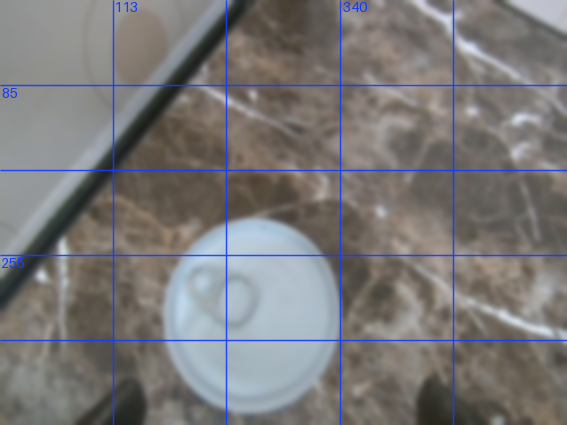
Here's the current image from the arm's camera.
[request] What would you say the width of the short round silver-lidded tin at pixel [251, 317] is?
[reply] 7.5 cm.
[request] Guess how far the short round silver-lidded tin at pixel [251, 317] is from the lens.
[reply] 11.9 cm.
